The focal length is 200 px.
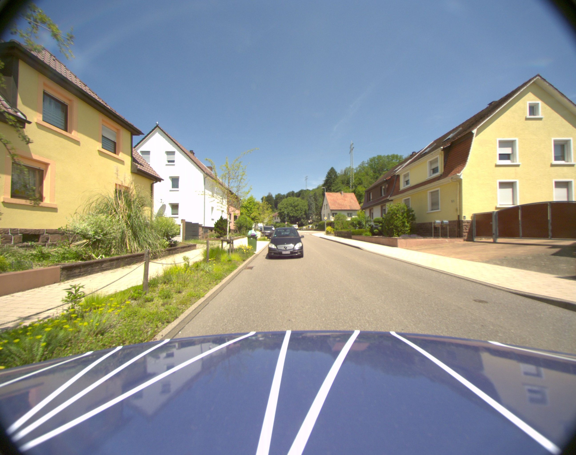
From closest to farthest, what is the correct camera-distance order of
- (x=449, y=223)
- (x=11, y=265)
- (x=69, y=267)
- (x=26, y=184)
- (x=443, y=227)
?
(x=11, y=265) → (x=69, y=267) → (x=26, y=184) → (x=443, y=227) → (x=449, y=223)

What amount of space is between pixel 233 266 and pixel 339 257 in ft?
18.7

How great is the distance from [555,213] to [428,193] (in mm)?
7540

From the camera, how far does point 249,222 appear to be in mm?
34334

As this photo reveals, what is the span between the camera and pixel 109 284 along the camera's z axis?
5559 mm

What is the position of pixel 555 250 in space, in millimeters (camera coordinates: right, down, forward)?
(10762, 824, 8167)

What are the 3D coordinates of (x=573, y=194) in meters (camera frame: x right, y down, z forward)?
(17.54, -2.19, 12.49)

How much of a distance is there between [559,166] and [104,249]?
81.2 feet

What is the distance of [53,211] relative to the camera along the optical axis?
7616mm

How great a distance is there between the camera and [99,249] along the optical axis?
7159mm

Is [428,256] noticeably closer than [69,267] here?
No

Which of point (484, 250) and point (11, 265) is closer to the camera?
point (11, 265)

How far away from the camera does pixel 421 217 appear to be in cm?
1672

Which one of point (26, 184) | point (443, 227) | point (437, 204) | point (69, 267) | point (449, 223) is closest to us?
point (69, 267)

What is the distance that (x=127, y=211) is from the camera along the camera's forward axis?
853cm

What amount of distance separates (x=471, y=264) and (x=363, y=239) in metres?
10.3

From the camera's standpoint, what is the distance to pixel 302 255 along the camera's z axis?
11960mm

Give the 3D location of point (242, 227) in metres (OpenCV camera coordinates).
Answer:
(-6.91, -0.33, 29.74)

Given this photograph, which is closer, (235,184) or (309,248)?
(235,184)

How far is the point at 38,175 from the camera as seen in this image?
7233 millimetres

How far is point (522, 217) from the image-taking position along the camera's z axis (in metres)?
9.82

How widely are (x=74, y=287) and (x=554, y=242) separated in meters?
17.2

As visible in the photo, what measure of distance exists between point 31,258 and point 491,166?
21675 millimetres
